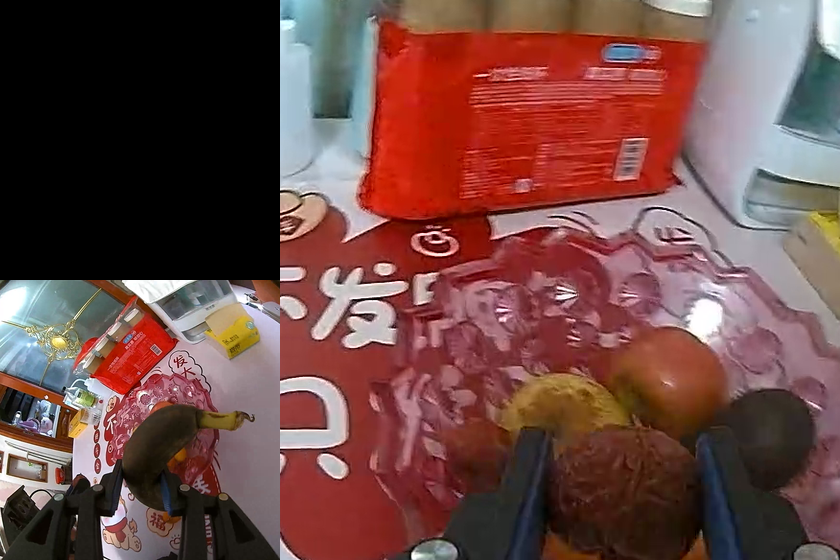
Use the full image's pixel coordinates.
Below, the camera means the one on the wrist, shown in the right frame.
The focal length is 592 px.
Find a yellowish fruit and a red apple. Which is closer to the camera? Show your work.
Yellowish fruit: pixel (560, 400), depth ≈ 27.6 cm
Red apple: pixel (670, 380), depth ≈ 31.4 cm
Compare the depths: 27.6 < 31.4
Answer: yellowish fruit
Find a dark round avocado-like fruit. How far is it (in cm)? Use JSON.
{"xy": [771, 436], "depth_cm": 29.2}
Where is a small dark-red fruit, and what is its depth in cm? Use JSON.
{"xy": [476, 444], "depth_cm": 25.0}
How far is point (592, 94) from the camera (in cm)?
43.6
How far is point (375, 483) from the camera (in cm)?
28.1
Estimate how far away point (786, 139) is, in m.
0.473
